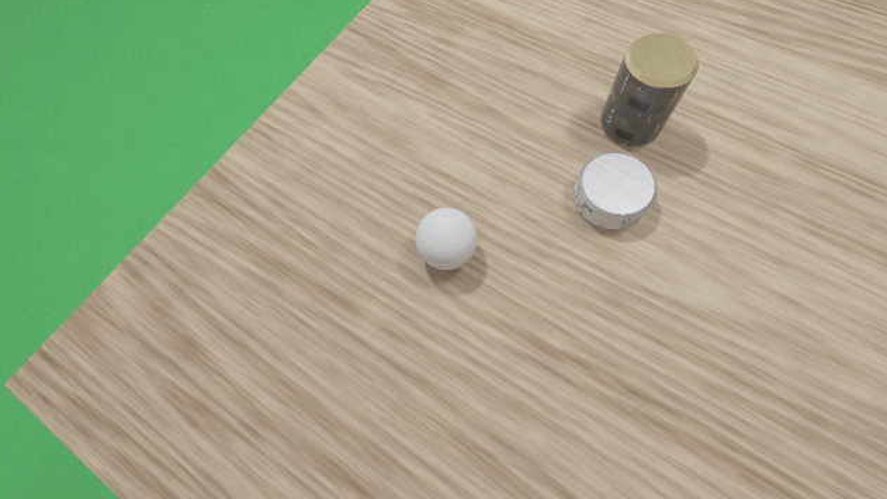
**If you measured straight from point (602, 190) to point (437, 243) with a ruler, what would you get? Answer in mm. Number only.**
193

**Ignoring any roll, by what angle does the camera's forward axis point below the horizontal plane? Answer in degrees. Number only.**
67

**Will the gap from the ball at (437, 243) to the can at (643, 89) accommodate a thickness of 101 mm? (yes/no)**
Yes

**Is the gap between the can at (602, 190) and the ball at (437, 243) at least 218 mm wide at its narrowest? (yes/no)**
No

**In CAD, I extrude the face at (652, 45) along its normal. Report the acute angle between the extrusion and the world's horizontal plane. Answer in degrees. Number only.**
90

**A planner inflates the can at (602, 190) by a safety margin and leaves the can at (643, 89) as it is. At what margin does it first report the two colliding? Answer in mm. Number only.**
32

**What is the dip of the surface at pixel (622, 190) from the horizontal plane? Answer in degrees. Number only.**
0

